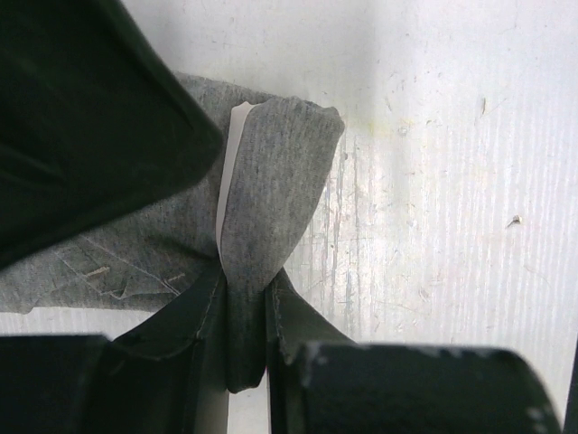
Q: How far is the grey fabric @ (123, 267) from my fingertips?
A: 4.8 cm
